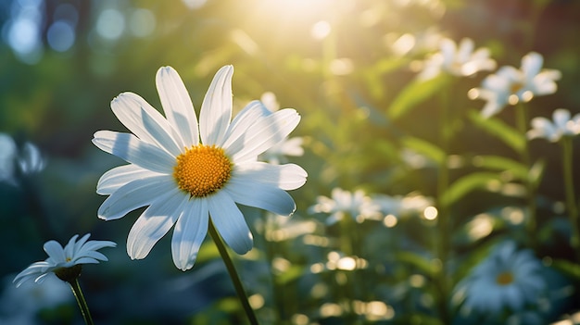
Q1. What is the direct line distance between the white daisy flower at (195, 168) and point (266, 132)?
(a) 0.9 in (b) 0.4 in
A1. a

Q2. What is the direct line distance between the white petal at (134, 151) and the green leaf at (416, 94)?
(a) 1.9 in (b) 8.3 in (c) 4.0 in
A2. b

Q3. What is the direct line distance between the yellow pollen disc at (202, 169) and point (150, 128) in inches?
A3. 0.8 in

